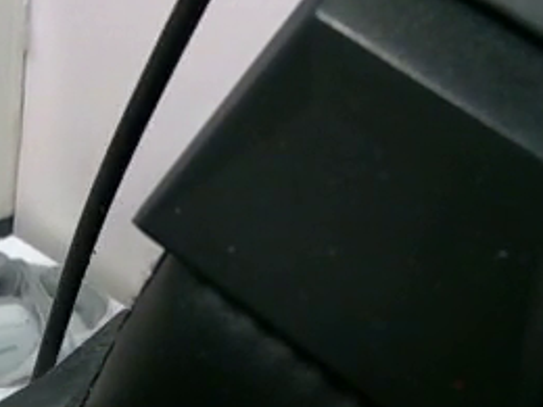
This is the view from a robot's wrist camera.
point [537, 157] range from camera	7 cm
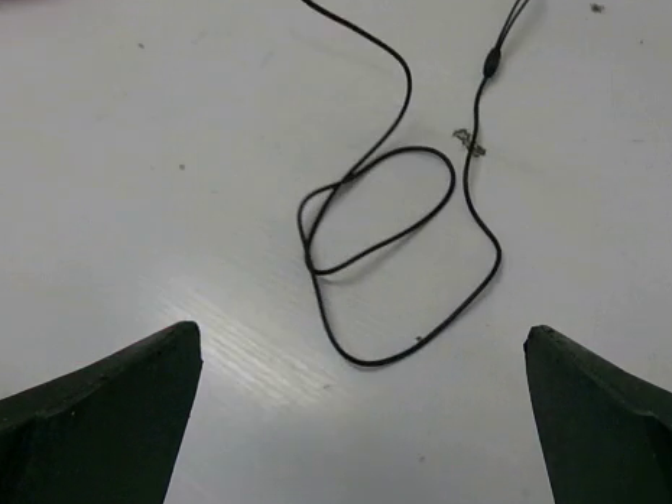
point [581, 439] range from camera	10 cm
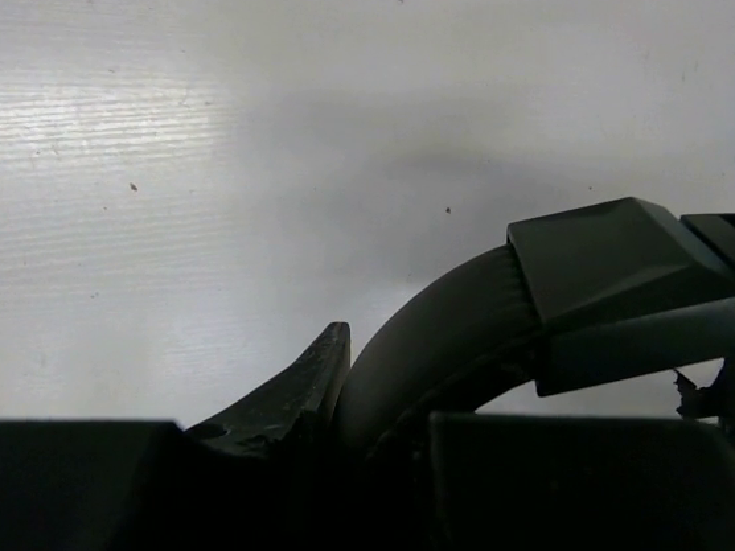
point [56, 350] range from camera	34 cm
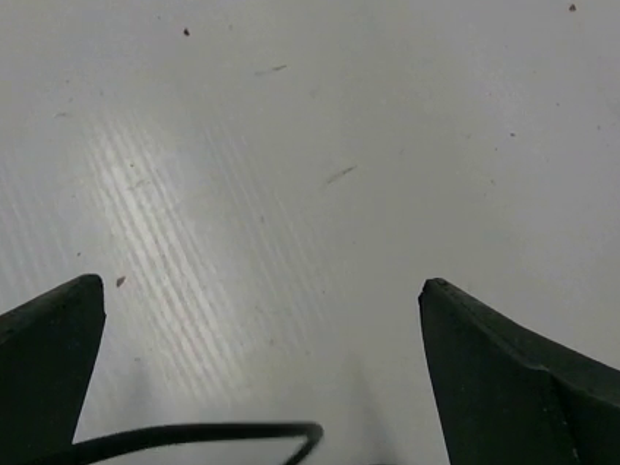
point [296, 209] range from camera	26 cm
